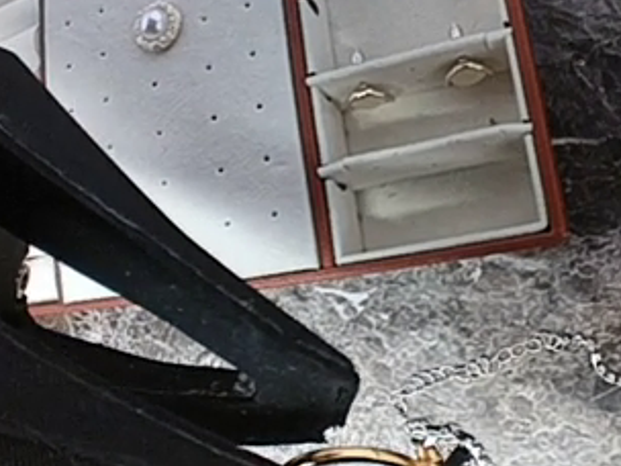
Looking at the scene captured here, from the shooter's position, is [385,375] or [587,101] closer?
[587,101]

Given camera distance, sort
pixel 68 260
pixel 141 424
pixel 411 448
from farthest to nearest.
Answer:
pixel 411 448 → pixel 68 260 → pixel 141 424

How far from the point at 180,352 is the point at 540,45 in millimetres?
143

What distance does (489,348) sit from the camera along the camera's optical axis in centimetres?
18.3

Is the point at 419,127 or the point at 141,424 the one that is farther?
the point at 419,127

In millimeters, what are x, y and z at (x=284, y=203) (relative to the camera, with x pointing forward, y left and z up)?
(180, 7, 8)

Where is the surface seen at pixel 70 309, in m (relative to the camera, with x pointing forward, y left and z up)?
(0.210, 0.075, -0.025)

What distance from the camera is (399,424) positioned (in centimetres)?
19.4

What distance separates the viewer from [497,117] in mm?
177

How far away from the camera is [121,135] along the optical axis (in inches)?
7.94

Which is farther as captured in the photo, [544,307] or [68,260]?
[544,307]

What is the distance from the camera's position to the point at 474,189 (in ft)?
0.59

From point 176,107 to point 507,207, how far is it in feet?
0.31

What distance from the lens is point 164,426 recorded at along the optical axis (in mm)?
76

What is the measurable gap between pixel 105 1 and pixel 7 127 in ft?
0.43

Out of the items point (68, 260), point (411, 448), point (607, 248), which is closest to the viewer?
point (68, 260)

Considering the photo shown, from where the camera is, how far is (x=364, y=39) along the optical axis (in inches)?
7.58

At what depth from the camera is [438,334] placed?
0.19 meters

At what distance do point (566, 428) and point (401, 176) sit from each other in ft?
0.27

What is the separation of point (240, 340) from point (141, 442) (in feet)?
0.09

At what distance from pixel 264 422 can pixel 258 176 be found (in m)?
0.09

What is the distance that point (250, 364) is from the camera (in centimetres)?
10.0

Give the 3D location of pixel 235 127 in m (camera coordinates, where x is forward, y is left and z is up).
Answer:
(0.187, 0.020, 0.028)
